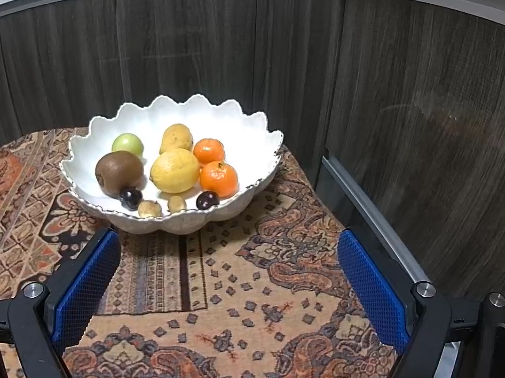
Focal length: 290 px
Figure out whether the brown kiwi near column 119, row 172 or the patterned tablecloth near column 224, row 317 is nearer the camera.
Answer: patterned tablecloth
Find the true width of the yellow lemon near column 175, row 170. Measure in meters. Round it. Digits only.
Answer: 0.06
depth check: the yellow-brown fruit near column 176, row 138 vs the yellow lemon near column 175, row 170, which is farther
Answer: yellow-brown fruit
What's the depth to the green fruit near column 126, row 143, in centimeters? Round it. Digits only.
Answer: 39
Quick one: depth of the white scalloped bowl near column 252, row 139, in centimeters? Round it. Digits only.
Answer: 41
